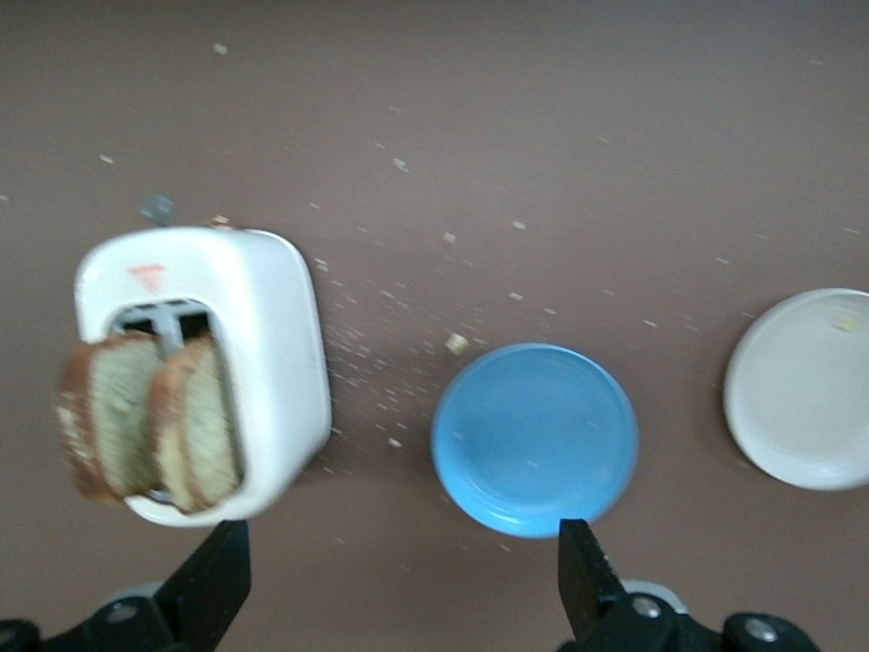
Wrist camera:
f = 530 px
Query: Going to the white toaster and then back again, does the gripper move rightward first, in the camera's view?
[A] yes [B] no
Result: [B] no
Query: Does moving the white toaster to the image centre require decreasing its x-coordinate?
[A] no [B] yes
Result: [A] no
